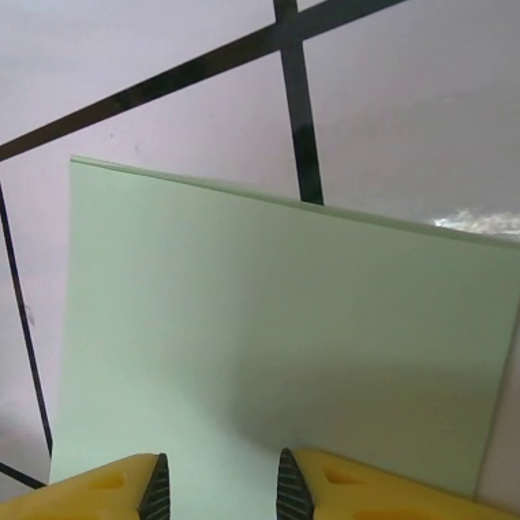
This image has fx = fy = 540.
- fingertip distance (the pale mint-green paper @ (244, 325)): 3 cm
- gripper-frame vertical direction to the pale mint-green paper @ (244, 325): up
